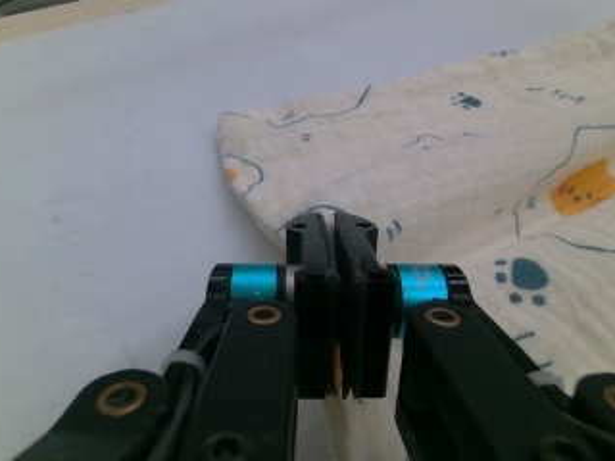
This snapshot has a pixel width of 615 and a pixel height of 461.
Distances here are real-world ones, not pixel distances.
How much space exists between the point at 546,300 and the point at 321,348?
0.281ft

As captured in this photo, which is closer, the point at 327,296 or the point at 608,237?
the point at 327,296

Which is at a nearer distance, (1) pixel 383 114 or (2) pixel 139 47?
(1) pixel 383 114

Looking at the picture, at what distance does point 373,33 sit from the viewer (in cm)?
24.3

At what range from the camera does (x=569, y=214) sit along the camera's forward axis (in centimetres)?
16.9

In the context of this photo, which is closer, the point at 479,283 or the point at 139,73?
the point at 479,283

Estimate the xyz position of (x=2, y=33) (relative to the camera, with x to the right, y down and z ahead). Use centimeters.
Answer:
(-16.8, -10.8, 22.0)

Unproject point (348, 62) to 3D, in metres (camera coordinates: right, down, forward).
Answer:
(0.022, -0.089, 0.222)

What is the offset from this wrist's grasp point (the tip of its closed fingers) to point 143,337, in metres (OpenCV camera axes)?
(-0.053, 0.024, 0.007)

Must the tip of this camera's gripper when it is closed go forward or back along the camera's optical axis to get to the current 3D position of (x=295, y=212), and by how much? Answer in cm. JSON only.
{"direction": "forward", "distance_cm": 3.2}

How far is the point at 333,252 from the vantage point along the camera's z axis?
0.096 meters

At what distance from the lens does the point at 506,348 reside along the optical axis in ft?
0.238

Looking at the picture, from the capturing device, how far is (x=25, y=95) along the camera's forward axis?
0.187 meters

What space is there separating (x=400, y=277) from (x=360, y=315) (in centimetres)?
1.2

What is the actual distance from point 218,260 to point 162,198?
3.6 cm

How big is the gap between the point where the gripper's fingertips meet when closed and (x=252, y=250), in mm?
32

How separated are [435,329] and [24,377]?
0.363 ft

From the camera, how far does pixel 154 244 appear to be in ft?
0.465

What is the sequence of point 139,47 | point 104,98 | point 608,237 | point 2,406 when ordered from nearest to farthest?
point 2,406 → point 608,237 → point 104,98 → point 139,47

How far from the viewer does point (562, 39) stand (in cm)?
24.1

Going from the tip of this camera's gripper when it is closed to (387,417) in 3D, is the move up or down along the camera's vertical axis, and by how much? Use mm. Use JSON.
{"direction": "down", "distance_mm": 34}

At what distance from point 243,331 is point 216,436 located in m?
0.021

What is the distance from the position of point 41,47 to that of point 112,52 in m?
0.038

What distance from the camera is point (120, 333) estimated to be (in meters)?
0.121

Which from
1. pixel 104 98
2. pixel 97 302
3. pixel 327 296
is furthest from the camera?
pixel 104 98

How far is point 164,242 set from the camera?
0.143 m

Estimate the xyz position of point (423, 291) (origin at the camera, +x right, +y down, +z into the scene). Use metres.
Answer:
(0.023, 0.012, 0.083)
